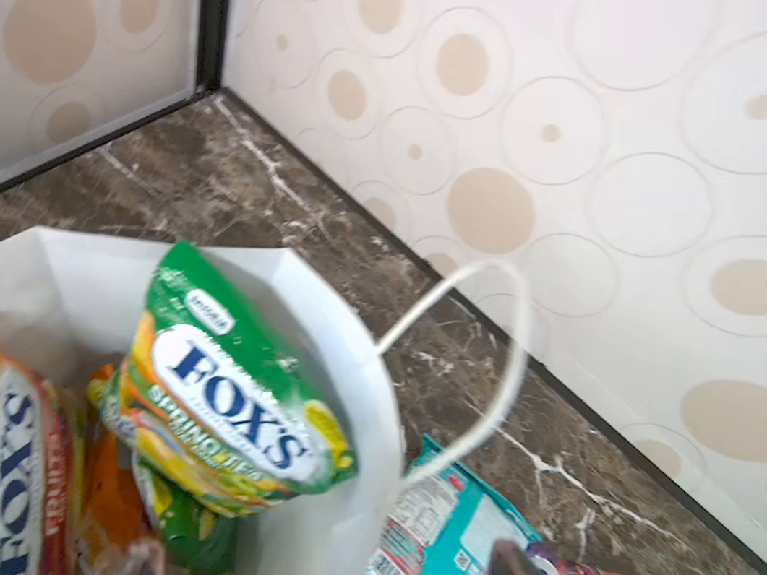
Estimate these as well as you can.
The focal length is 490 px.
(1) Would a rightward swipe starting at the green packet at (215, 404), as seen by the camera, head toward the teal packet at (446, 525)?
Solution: yes
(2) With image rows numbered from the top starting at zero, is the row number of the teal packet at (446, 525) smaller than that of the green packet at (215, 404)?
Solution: no
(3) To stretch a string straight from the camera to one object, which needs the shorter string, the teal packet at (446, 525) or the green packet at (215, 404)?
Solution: the green packet
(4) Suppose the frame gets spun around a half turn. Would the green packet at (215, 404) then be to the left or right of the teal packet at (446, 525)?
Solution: right
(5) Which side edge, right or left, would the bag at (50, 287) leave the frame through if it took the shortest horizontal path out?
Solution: left
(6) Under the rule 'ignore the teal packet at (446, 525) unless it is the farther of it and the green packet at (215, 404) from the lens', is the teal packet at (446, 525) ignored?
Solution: no
